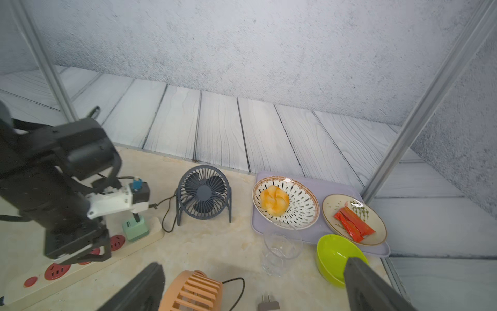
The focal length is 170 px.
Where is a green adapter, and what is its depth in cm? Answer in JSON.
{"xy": [135, 227], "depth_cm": 36.1}
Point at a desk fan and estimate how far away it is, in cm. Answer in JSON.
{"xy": [204, 192], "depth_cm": 42.8}
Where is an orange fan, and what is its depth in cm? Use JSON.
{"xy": [192, 292], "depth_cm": 23.2}
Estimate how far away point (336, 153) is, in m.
0.614
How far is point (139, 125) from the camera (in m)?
0.682
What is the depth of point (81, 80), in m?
0.664
